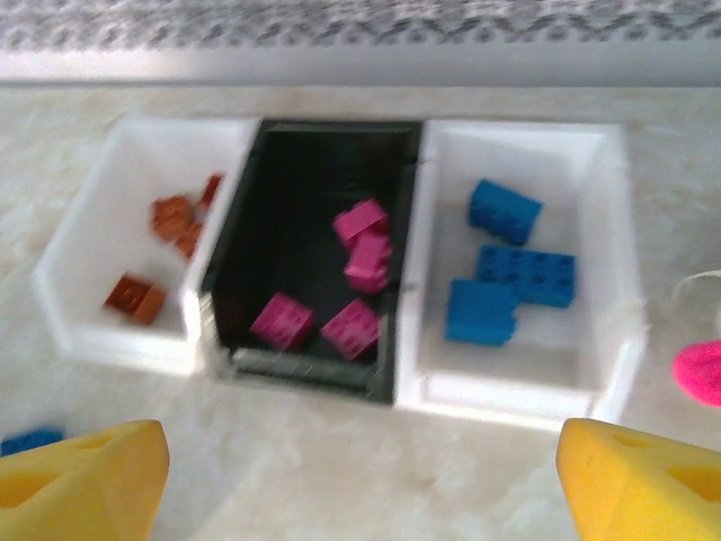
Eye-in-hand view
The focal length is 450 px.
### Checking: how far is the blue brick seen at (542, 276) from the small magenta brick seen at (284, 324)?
0.176 m

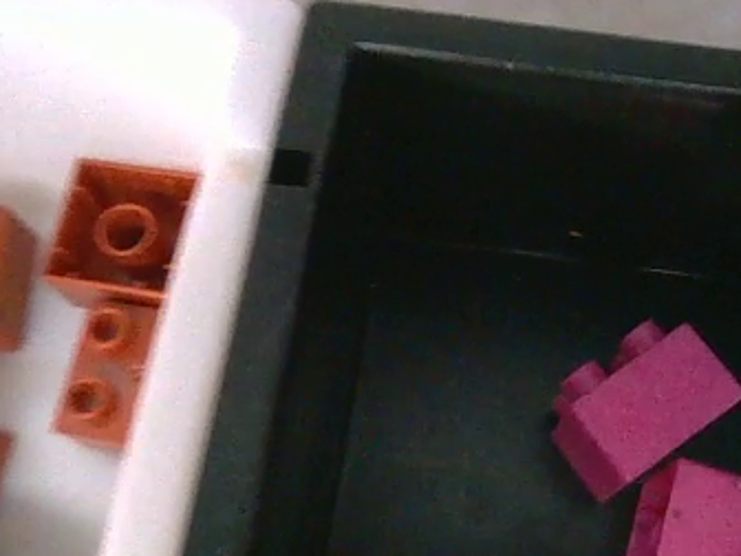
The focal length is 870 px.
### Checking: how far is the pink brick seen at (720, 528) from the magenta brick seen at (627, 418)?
0.027 m

